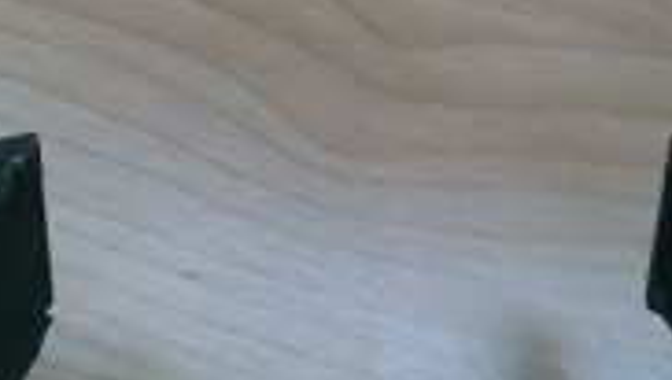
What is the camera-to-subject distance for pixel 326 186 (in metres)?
0.140

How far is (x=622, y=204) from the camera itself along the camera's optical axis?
0.466 feet

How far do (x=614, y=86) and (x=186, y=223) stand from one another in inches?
3.25

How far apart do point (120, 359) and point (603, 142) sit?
3.60 inches

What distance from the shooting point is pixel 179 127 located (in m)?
0.144

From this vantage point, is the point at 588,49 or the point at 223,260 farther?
the point at 588,49

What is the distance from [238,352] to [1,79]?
0.069 metres

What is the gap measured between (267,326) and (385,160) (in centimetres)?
3.6

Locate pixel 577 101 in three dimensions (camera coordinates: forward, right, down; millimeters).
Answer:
(150, 44, -16)

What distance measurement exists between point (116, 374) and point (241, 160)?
0.042 metres

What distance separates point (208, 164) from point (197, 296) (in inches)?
0.95

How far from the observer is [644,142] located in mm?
147

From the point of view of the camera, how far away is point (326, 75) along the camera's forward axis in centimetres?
15.0

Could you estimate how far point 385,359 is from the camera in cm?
12.9

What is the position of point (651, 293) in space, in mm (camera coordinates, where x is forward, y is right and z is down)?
(100, 38, 12)

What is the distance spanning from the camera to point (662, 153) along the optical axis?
147 millimetres

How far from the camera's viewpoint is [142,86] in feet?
0.482

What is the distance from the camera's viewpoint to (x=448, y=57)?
152 mm

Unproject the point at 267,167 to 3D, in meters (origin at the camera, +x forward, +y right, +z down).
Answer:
(0.141, -0.012, -0.004)
